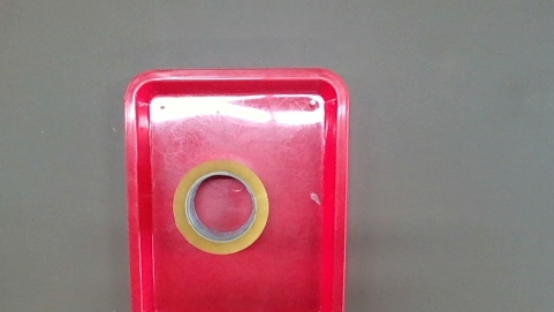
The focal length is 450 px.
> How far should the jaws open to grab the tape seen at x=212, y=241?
Measured across, the tape seen at x=212, y=241 comes to 11.2cm.
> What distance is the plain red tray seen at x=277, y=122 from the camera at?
Measured from the camera, the plain red tray seen at x=277, y=122 is 55.7cm away.
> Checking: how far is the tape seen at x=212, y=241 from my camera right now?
In this image, the depth of the tape seen at x=212, y=241 is roughly 52.7cm.
